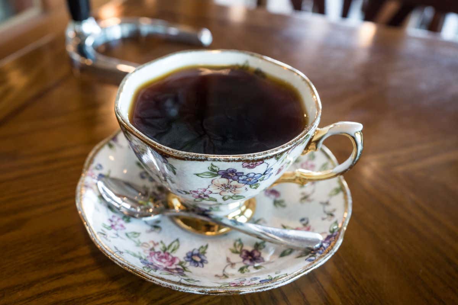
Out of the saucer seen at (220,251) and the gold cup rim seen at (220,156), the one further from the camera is the saucer.
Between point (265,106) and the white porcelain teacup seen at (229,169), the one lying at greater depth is point (265,106).
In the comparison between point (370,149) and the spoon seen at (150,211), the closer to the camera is the spoon seen at (150,211).
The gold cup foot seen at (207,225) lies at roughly 298 mm from the camera.
